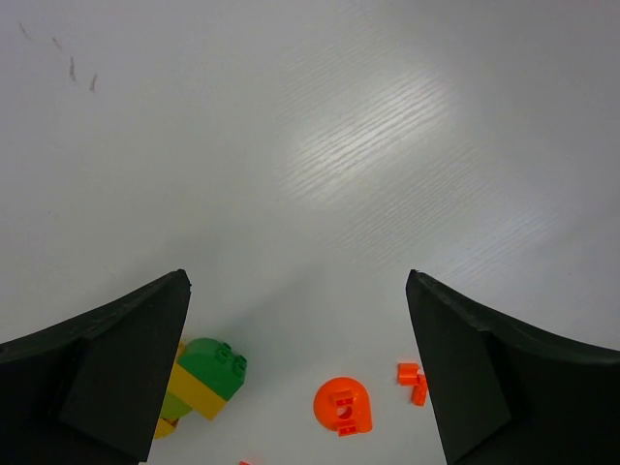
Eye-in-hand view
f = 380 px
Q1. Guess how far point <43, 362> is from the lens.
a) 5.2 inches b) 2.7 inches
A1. b

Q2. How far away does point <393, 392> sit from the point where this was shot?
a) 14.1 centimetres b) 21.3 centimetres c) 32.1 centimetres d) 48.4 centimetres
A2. c

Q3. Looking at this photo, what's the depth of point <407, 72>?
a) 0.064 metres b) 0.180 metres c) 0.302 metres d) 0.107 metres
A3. c

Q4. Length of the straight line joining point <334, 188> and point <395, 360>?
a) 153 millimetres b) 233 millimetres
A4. a

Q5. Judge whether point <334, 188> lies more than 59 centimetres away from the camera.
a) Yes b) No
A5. b

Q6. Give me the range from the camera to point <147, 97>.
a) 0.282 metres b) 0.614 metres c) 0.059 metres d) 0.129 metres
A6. a

